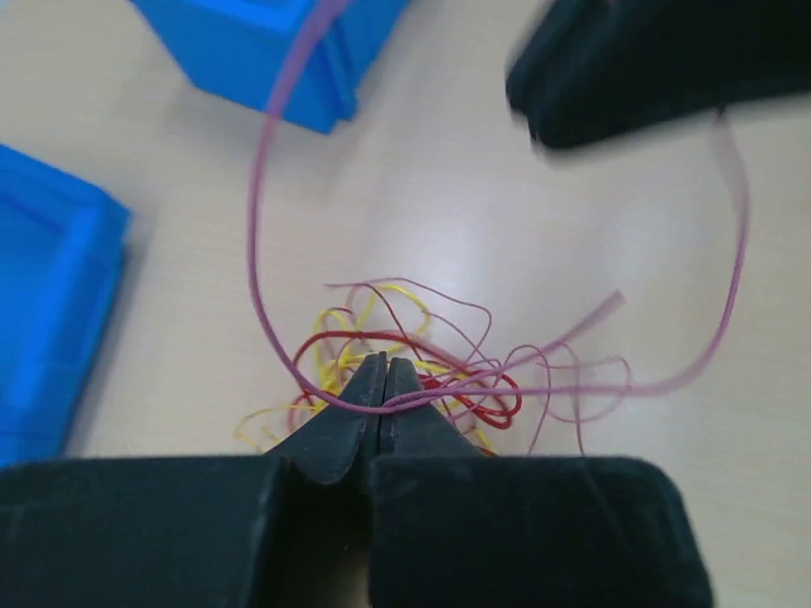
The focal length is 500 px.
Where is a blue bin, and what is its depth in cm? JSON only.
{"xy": [80, 275], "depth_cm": 30.0}
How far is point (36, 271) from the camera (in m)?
0.36
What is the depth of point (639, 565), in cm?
2.9
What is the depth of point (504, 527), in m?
0.03
